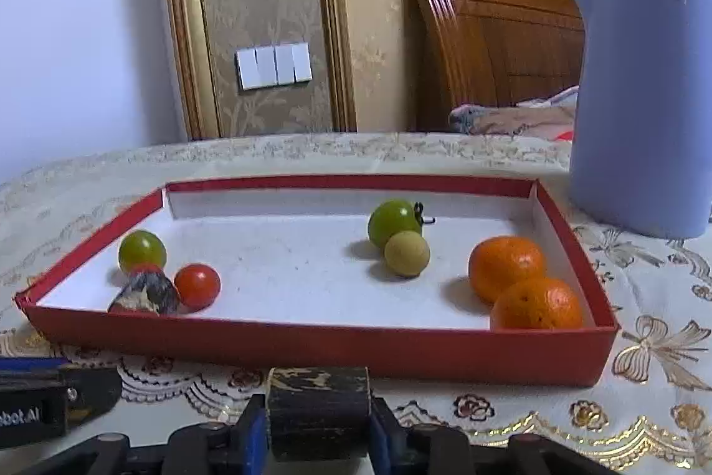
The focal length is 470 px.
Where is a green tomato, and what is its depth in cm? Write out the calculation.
Position in the image: (393, 217)
Edge pixels: (368, 232), (415, 211)
Apparent span = √((415 − 368)² + (232 − 211)²) = 51 px
Physical span ≈ 3.4 cm
Distance = focal length × physical span / apparent span = 470 × 3.4 / 51 = 31.3 cm
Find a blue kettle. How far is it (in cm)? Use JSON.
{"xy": [650, 143], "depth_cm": 28.8}
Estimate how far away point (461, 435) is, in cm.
9.2
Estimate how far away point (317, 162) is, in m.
0.53
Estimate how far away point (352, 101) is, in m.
1.10
